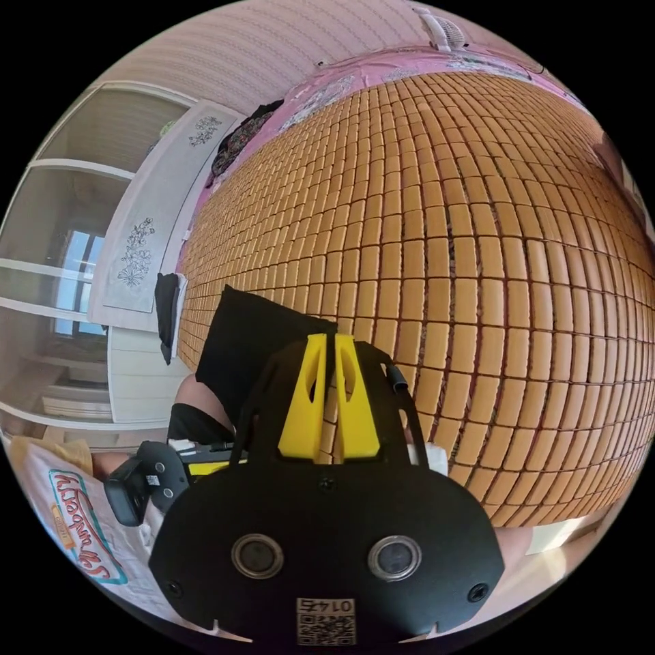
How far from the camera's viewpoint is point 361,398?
0.074 m

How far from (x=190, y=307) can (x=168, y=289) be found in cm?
16.5

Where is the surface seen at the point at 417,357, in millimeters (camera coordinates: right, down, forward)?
(75, 22, 151)

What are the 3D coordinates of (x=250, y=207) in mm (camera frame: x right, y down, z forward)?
(-189, -301, 381)

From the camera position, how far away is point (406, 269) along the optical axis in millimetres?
164

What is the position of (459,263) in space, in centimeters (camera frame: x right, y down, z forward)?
(11.2, -5.9, 13.5)

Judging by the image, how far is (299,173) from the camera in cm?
29.5

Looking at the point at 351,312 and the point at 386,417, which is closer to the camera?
the point at 386,417

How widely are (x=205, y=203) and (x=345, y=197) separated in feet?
3.283

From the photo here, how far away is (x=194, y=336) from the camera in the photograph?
479 mm

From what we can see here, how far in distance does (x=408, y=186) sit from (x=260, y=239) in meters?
0.267

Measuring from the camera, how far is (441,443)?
128mm

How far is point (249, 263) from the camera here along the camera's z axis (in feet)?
1.070

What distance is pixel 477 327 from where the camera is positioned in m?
0.124

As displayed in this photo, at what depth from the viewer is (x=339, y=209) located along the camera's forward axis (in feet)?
0.732

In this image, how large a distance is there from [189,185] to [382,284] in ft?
4.526

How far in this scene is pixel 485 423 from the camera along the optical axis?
0.360ft

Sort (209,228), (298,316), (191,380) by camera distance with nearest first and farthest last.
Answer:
1. (298,316)
2. (191,380)
3. (209,228)

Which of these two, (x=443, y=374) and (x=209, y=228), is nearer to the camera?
(x=443, y=374)

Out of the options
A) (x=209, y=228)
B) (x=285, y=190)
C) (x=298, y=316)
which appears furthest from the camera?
(x=209, y=228)

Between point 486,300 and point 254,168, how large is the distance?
67.3 cm

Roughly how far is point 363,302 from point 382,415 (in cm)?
13.7

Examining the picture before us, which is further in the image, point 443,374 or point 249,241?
point 249,241
